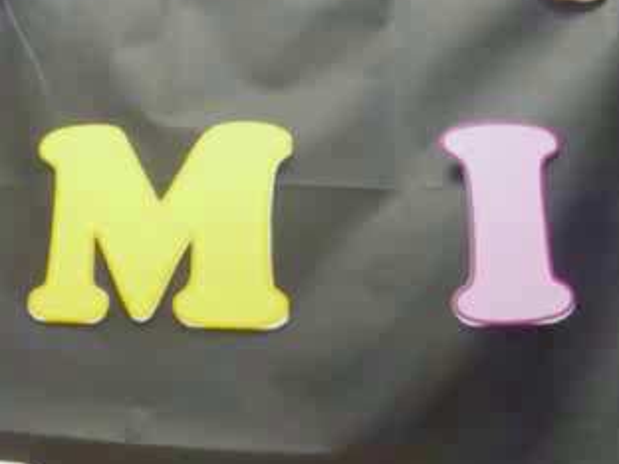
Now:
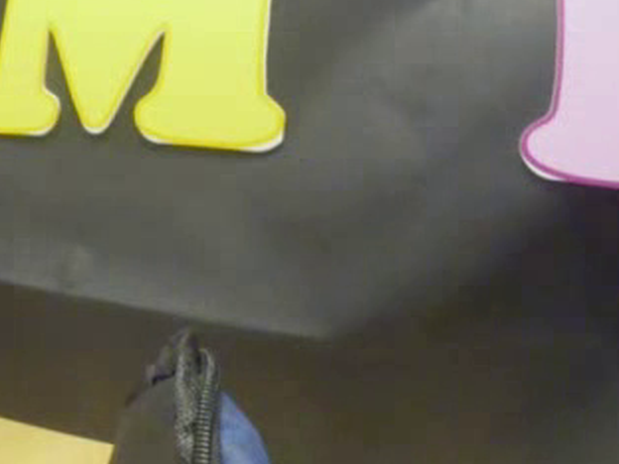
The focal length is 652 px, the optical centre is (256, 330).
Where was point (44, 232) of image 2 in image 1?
[105, 395]
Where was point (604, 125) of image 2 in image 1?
[506, 285]
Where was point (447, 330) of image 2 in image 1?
[418, 436]
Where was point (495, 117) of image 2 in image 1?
[432, 286]
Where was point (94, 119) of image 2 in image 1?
[139, 310]
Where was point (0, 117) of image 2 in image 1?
[56, 308]
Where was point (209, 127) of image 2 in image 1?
[233, 314]
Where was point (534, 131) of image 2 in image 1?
[460, 294]
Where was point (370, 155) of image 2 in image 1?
[350, 322]
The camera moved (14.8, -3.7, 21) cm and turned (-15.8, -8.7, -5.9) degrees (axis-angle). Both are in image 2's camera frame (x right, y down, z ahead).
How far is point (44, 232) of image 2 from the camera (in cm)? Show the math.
Same point in image 1: (105, 395)
Lens distortion: too large to triangulate
Estimated depth: about 62.7 cm
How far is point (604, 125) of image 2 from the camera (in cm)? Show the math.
Same point in image 1: (506, 285)
Lens distortion: too large to triangulate
Estimated depth: about 45.8 cm
